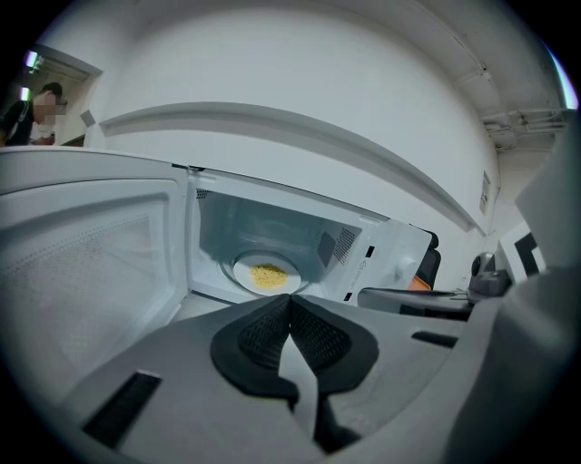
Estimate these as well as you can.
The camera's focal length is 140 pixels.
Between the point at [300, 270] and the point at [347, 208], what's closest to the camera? the point at [347, 208]
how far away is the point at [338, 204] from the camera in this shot approximately 20.1 centimeters
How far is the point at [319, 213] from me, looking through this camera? approximately 20.4 centimeters
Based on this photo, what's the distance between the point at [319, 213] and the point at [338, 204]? approximately 3.3 centimeters
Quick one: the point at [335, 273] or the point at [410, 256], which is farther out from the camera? the point at [335, 273]
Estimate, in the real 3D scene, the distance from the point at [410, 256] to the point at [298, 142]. approximately 26.2 centimeters
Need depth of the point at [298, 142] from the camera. approximately 17.1 centimeters
